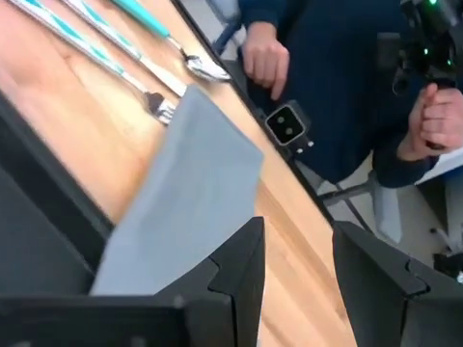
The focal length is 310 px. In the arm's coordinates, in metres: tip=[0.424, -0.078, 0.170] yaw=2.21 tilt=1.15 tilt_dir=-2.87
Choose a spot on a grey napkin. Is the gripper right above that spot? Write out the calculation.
Grey napkin: at (187, 203)
Going straight down, the gripper lands at: (121, 328)
Gap right in the image ~ 0.023 m
Gap up in the image ~ 0.109 m
Image right, in the arm's axes = (cos(yaw), sin(yaw)) = (cos(2.21), sin(2.21)) = (-0.597, 0.803)
Image up, in the arm's axes = (-sin(yaw), cos(yaw)) = (-0.803, -0.597)
Move = gap right * image right + gap up * image up = 0.023 * (-0.597, 0.803) + 0.109 * (-0.803, -0.597) = (-0.101, -0.047) m
New position = tip + move = (0.424, -0.078) + (-0.101, -0.047) = (0.323, -0.125) m
Distance to move = sqrt((-0.101)**2 + (-0.047)**2) = 0.111 m
Lined up (within 0.02 m)? 0.111 >= 0.02, so no
